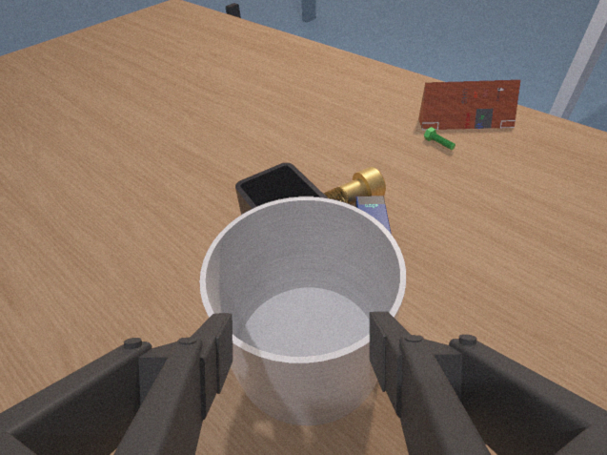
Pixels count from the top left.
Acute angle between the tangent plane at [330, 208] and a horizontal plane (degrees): 89
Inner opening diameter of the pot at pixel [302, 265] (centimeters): 10.3
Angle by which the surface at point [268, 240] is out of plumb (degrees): 1
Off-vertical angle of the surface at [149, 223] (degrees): 90
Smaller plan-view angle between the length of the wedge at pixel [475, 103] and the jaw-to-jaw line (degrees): 1
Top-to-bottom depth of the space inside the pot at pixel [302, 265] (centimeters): 9.0
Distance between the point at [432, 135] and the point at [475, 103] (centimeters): 6.7
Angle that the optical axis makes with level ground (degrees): 46
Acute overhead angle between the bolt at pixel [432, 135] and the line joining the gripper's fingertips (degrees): 53
